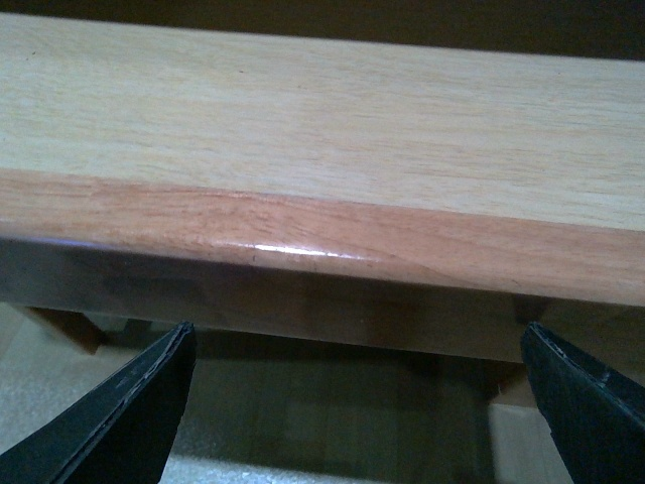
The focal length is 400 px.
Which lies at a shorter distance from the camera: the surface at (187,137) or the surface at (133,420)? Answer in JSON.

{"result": "surface at (133,420)"}

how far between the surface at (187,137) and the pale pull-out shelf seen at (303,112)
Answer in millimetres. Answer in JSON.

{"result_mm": 45}

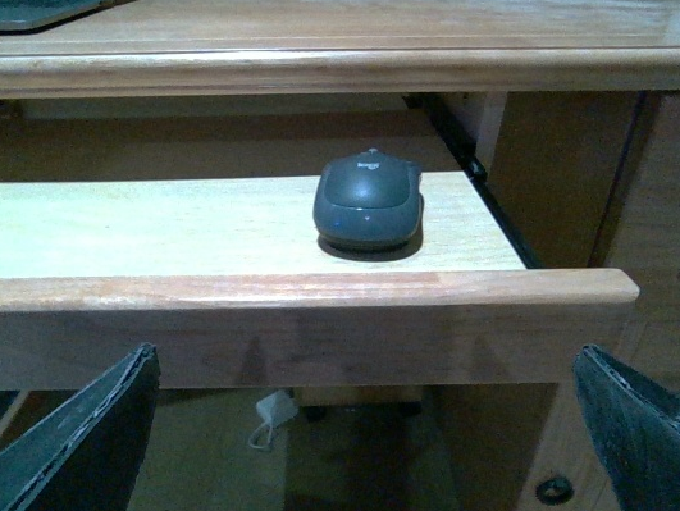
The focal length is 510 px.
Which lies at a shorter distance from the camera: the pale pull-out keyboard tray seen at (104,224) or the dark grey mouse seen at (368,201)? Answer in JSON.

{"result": "dark grey mouse"}

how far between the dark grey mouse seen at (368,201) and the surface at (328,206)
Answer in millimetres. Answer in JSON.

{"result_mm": 21}

